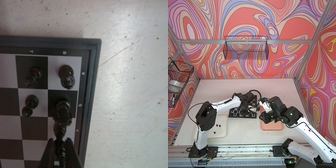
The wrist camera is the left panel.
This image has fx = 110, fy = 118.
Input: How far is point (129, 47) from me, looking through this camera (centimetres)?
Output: It's roughly 12.1 centimetres from the lens.
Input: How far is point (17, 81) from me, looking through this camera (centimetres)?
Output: It's roughly 8.8 centimetres from the lens.
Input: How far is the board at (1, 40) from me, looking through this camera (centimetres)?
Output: It's roughly 7.5 centimetres from the lens.
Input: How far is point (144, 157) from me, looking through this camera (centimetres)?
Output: It's roughly 17.3 centimetres from the lens.
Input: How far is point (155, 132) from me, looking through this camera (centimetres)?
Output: It's roughly 16.2 centimetres from the lens.
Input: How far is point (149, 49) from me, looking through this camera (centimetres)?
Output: It's roughly 12.6 centimetres from the lens.
